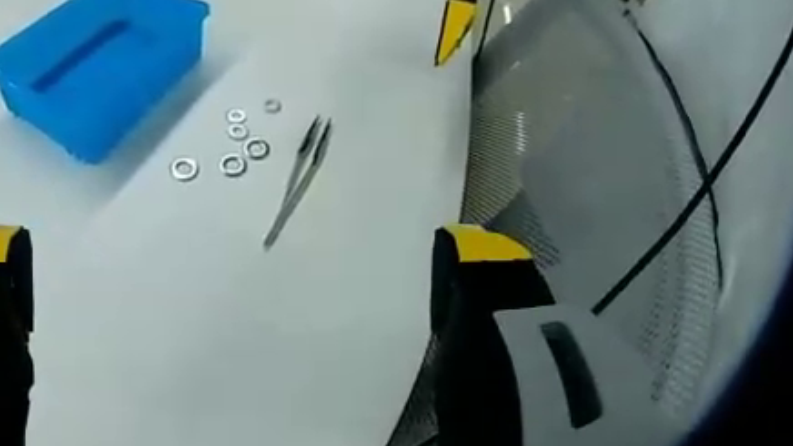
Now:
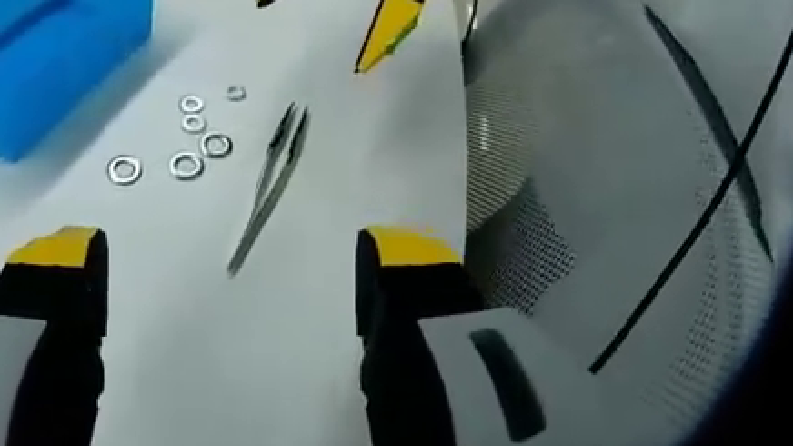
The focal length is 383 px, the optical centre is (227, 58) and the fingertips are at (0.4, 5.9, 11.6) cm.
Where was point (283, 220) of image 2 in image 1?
[311, 211]
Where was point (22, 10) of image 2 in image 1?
[87, 34]
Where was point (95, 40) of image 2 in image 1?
[156, 63]
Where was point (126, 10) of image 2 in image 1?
[180, 38]
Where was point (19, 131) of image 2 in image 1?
[96, 138]
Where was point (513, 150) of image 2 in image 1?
[511, 161]
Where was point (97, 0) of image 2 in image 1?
[154, 28]
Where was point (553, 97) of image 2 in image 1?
[547, 114]
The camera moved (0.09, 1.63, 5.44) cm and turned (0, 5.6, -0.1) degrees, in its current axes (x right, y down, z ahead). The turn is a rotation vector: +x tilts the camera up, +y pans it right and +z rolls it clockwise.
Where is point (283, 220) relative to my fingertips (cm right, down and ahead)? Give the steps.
Match in image 1: (311, 211)
Lens distortion: too large to triangulate
Depth by eye ≈ 18.5 cm
Right of the camera ≈ 2.9 cm
Down from the camera ≈ 8.4 cm
From the fingertips = (right, down, depth) − fingertips = (2.9, 8.4, 18.5) − (0.4, 5.9, 11.6) = (2.5, 2.5, 6.9) cm
If I closed now, would that point be between the fingertips? no
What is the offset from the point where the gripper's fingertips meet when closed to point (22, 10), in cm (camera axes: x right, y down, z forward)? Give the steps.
Match in image 1: (87, 34)
Lens distortion: too large to triangulate
Depth by eye ≈ 28.6 cm
Right of the camera ≈ -17.1 cm
Down from the camera ≈ -4.1 cm
From the fingertips = (right, down, depth) − fingertips = (-17.1, -4.1, 28.6) − (0.4, 5.9, 11.6) = (-17.5, -10.0, 17.0) cm
If I closed now, would that point be between the fingertips? no
